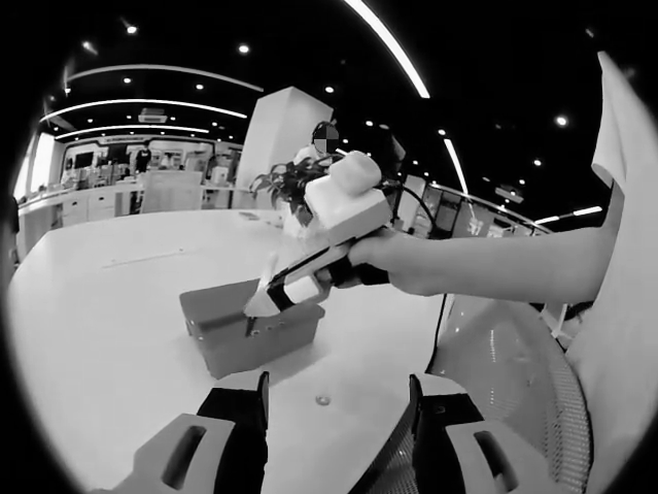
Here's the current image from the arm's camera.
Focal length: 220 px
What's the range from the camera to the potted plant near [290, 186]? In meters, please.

0.740

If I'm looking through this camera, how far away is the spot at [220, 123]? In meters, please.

4.156

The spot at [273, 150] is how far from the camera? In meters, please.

2.908

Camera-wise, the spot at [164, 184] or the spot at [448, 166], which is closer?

spot at [164, 184]

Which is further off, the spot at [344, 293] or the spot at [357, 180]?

spot at [344, 293]

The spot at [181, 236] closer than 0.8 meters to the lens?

yes

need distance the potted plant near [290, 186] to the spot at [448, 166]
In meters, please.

4.920

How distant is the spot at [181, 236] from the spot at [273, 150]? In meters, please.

2.735

